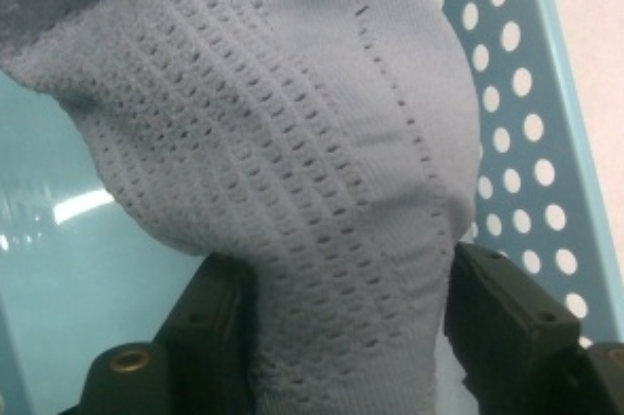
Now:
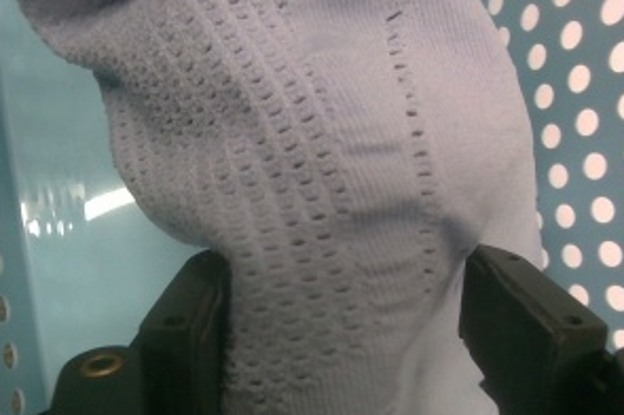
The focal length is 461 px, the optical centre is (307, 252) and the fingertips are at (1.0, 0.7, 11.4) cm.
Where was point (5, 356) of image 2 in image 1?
out of view
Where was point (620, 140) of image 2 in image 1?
[522, 143]
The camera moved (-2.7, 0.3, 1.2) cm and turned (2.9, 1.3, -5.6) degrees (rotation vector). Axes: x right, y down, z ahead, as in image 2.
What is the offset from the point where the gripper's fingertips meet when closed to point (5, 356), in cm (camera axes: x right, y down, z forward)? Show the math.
Same point in image 1: out of view, so can't triangulate
Depth ≈ 14.1 cm
Right of the camera = (x - centre x) × depth / focal length = (5 - 307) × 14.1 / 461 = -9.2 cm
Down from the camera = (y - centre y) × depth / focal length = (356 - 252) × 14.1 / 461 = 3.2 cm
Offset = (right, down, depth) - fingertips = (-9.2, 3.2, 14.1) - (1.0, 0.7, 11.4) = (-10.2, 2.5, 2.7) cm
Is that point where the fingertips would close? no
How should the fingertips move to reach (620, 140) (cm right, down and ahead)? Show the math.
Same point in image 1: (522, 143)
Lens distortion: small
Without the rotation = (522, 143) rotated by (-2.9, -1.3, 5.6) degrees = (516, 189)
Parallax in x = 516 - 620 = -104 px
Pixels from centre = 516 - 307 = 209 px
Depth = (focal length × move right - pixels from centre × move ahead) / parallax = (461 × (-2.7) - 209 × 1.2) / (-104) = (-1244.7 - 250.8) / (-104) = -1495.5 / (-104) = 14.4 cm
Right of the camera = (x - centre x) × depth / focal length = (620 - 307) × 14.4 / 461 = 9.8 cm
Down from the camera = (y - centre y) × depth / focal length = (140 - 252) × 14.4 / 461 = -3.5 cm
Offset = (right, down, depth) - fingertips = (9.8, -3.5, 14.4) - (1.0, 0.7, 11.4) = (8.8, -4.2, 3.0) cm
Is that point where the fingertips would close? no
